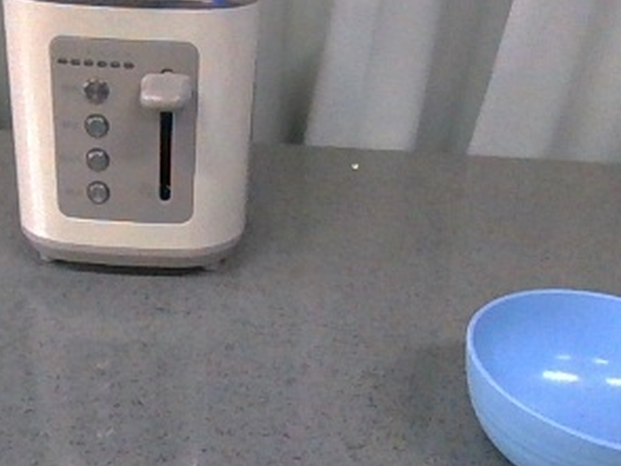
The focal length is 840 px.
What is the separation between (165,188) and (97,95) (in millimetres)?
67

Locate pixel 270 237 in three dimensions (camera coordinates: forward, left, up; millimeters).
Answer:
(618, 30, -4)

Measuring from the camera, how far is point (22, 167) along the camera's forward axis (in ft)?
1.674

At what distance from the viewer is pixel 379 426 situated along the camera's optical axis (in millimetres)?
423

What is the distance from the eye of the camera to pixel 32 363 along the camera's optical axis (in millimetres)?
441

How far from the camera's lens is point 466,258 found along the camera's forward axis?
2.018 ft

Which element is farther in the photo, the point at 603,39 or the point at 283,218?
the point at 603,39

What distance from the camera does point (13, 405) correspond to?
0.406 m

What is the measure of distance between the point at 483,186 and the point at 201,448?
434mm

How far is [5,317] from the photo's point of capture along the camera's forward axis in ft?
1.581

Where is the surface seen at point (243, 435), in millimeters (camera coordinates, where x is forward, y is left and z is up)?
(406, 33, -99)

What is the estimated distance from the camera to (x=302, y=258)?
590 millimetres

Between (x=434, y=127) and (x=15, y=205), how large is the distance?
0.399 m

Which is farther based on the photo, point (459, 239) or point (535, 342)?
point (459, 239)

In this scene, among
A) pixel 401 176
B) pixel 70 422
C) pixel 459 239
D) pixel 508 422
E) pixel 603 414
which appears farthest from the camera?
pixel 401 176

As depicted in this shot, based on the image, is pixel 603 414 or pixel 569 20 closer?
pixel 603 414

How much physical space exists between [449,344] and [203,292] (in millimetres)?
155

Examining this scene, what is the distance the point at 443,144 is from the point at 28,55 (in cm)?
45.6

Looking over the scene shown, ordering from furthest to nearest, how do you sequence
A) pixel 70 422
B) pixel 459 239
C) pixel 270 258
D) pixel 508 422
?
pixel 459 239, pixel 270 258, pixel 70 422, pixel 508 422

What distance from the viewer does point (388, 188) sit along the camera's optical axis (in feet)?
2.394

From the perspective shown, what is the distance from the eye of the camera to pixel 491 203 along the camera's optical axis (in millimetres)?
718

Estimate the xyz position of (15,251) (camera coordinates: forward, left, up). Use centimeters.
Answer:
(56.0, 20.1, -1.2)

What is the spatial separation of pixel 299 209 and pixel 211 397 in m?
0.263
